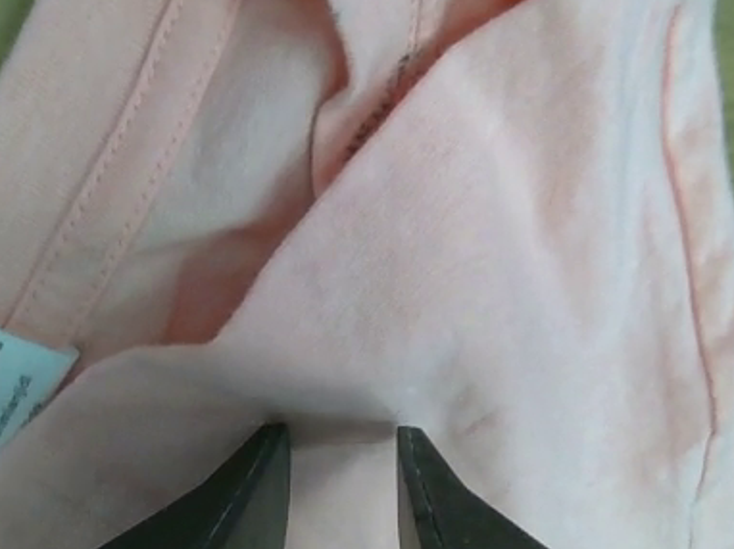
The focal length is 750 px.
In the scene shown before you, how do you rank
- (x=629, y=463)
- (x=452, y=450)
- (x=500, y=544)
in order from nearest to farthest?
(x=500, y=544)
(x=452, y=450)
(x=629, y=463)

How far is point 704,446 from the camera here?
0.214m

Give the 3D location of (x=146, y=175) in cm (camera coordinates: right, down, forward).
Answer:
(-3.7, -1.6, 12.8)

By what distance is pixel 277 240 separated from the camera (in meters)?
0.142

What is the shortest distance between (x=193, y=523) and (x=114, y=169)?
0.062 meters

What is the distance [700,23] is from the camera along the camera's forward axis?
18.4 centimetres

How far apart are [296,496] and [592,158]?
0.094m

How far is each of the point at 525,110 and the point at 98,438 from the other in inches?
4.04

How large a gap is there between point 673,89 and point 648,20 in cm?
2.1

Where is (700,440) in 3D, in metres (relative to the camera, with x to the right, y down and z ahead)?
(0.096, 0.048, 0.212)

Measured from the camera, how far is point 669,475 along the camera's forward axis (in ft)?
0.689

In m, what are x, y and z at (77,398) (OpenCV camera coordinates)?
(-0.048, 0.021, 0.124)

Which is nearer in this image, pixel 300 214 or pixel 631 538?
pixel 300 214

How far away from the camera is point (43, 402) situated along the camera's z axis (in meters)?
0.125

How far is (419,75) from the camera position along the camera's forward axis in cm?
14.9

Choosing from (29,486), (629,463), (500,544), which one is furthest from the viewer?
(629,463)

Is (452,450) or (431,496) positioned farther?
(452,450)

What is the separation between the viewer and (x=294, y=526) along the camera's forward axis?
0.153 m

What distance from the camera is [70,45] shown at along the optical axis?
4.68 inches

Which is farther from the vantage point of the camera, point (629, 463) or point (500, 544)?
point (629, 463)

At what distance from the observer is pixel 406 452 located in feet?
0.404

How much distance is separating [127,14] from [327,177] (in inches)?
1.71

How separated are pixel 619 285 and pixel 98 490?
0.408 ft
